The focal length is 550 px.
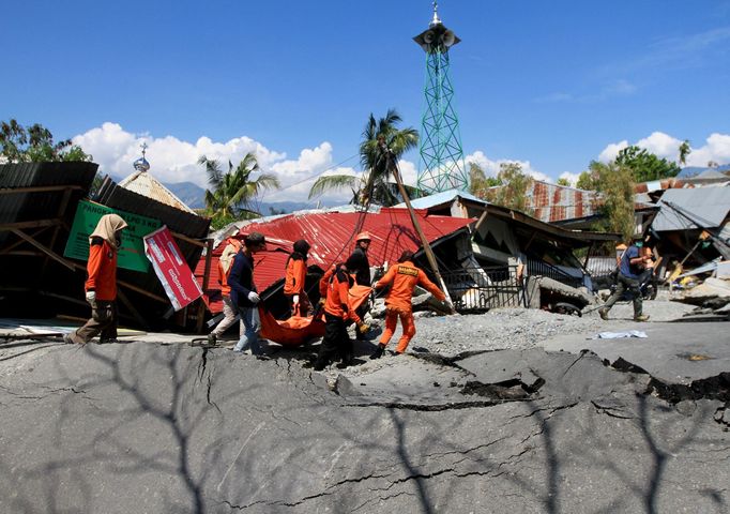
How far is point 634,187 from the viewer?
1182 inches

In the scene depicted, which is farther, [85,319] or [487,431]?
[85,319]

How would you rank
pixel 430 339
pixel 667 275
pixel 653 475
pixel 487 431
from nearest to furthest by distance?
pixel 653 475 < pixel 487 431 < pixel 430 339 < pixel 667 275

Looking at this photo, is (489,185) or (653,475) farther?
(489,185)

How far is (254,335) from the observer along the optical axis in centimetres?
649

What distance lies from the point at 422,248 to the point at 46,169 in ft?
28.0

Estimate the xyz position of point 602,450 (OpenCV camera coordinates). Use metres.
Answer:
(1.43, 1.17, 3.32)

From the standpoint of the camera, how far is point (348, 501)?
3273 mm

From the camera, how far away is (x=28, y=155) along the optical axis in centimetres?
2388

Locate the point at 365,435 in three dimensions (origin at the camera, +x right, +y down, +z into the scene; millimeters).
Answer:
(4, 1220, 3756)

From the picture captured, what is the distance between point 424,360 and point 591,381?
2.29 metres

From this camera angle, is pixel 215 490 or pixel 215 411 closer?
pixel 215 490

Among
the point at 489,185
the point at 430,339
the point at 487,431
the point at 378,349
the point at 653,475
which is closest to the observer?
the point at 653,475

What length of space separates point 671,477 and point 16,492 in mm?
4199

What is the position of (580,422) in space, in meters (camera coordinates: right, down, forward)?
(1.39, 1.06, 3.53)

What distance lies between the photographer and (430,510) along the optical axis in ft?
10.2

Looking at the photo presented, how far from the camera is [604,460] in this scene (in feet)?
10.6

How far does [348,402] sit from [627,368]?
235 cm

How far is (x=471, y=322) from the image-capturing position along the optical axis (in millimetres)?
9508

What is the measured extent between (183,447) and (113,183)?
5429 millimetres

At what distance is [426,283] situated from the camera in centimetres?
731

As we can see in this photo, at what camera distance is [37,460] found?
157 inches

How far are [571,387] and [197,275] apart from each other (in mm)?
8548
